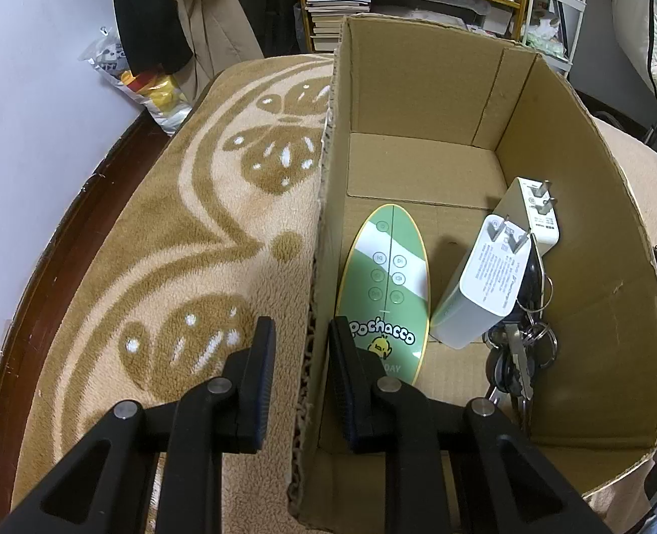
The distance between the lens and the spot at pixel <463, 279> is 0.130 meters.
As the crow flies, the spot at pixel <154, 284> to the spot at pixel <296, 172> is 0.152 meters.
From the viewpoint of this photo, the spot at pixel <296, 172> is 0.257 meters away.
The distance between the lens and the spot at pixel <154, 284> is 0.218 meters.
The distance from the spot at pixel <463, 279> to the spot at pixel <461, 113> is 0.158 meters.
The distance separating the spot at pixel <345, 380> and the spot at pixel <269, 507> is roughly 0.130 meters.
